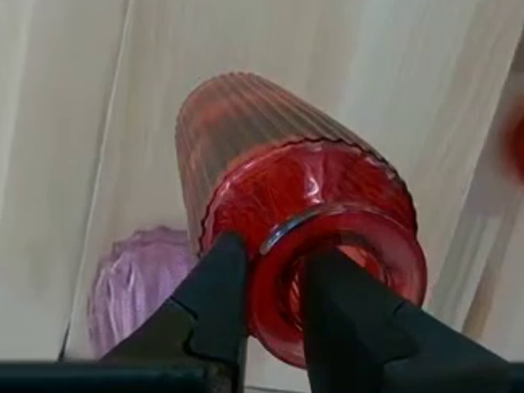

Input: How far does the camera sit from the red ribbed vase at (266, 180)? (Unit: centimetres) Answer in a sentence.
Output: In camera coordinates, the red ribbed vase at (266, 180) has a depth of 10.7 centimetres.
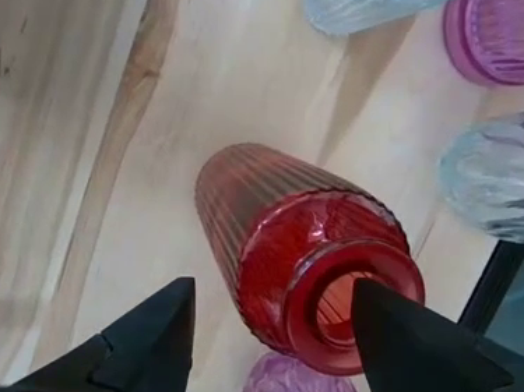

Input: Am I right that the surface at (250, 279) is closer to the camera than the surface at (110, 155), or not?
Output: yes
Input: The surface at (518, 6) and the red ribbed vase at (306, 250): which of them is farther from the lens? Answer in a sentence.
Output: Ranking the surface at (518, 6) and the red ribbed vase at (306, 250) by depth, the farther comes out as the surface at (518, 6).
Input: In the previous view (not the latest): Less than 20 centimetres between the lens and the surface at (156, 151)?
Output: no
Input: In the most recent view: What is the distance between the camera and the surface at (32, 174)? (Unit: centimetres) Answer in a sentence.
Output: The surface at (32, 174) lies at roughly 20.8 centimetres from the camera.
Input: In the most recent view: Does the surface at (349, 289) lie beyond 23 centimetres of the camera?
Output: no
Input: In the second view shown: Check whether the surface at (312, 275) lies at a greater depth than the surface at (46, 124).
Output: no
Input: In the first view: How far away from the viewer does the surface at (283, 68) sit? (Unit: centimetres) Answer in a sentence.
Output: Looking through the camera, the surface at (283, 68) is about 25.7 centimetres away.
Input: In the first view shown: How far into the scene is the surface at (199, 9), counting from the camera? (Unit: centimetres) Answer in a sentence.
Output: The estimated depth of the surface at (199, 9) from the camera is 24.2 centimetres.
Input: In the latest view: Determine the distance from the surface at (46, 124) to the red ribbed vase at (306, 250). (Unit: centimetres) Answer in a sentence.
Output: The vector from the surface at (46, 124) to the red ribbed vase at (306, 250) has a length of 15.0 centimetres.
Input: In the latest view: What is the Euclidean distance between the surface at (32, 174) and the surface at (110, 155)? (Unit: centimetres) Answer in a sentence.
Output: Taking depth into account, the surface at (32, 174) and the surface at (110, 155) are 3.7 centimetres apart.
